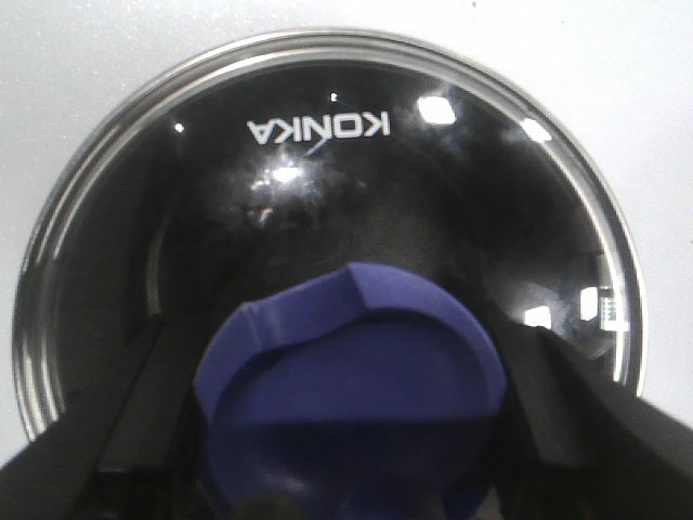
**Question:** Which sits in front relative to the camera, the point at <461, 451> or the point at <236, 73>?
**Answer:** the point at <461, 451>

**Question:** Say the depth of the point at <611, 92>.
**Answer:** 23.2 cm

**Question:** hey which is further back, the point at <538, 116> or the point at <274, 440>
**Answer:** the point at <538, 116>

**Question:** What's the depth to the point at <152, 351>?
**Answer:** 9.1 cm

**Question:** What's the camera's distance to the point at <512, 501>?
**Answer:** 8.1 cm

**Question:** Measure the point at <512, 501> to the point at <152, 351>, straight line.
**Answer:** 6.3 cm

